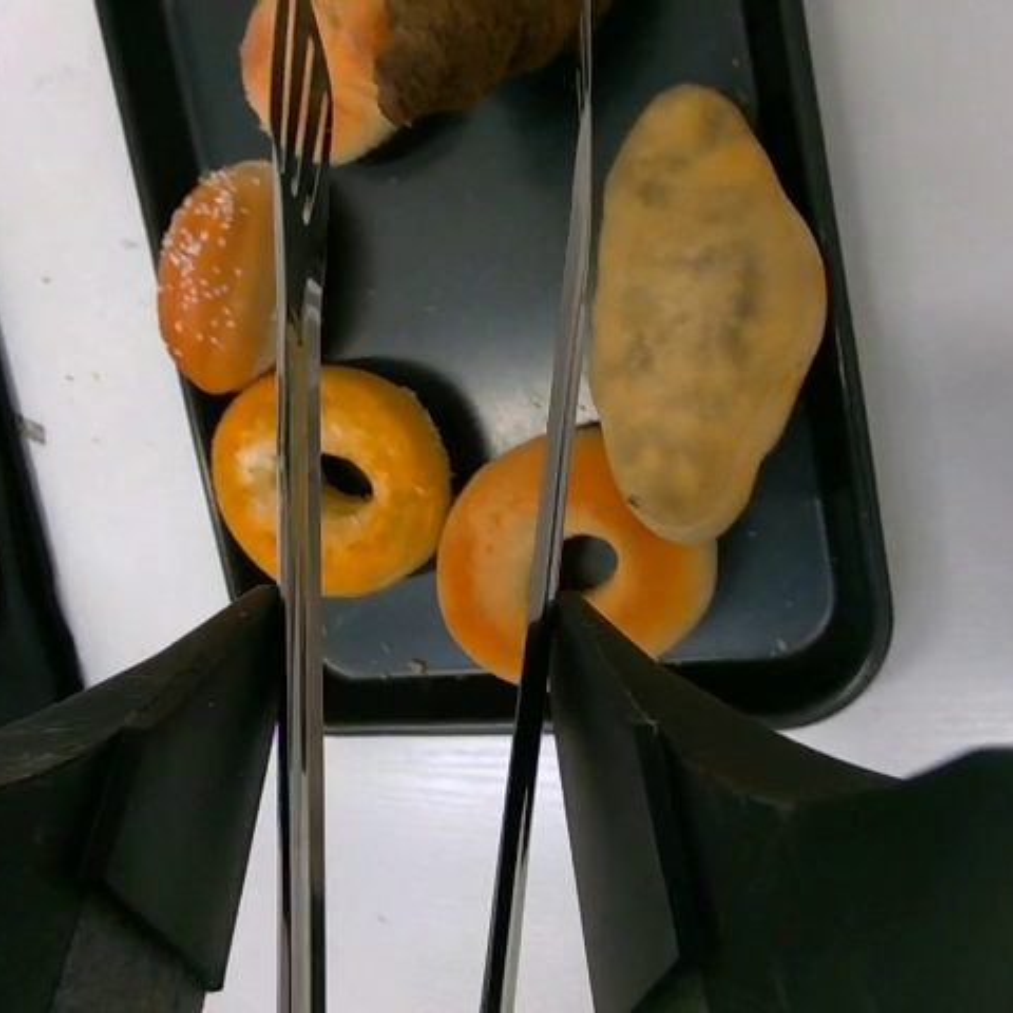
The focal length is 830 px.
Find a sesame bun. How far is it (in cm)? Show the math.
Location: (218, 275)
Opposite edges: (217, 169), (217, 393)
Apparent size = 393 - 169 = 224 px
Physical size ≈ 7.8 cm
Distance from the camera = focal length * physical size / apparent size = 830 * 7.8 / 224 = 28.9 cm
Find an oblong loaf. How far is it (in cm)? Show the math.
Location: (703, 296)
Opposite edges: (684, 540), (731, 102)
Apparent size = sqrt((731 - 684)^2 + (540 - 102)^2) = 441 px
Physical size ≈ 12.3 cm
Distance from the camera = focal length * physical size / apparent size = 830 * 12.3 / 441 = 23.1 cm
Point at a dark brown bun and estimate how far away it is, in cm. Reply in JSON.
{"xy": [461, 43], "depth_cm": 22.8}
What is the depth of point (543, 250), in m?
0.283
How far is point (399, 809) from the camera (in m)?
0.353
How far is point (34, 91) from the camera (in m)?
0.368
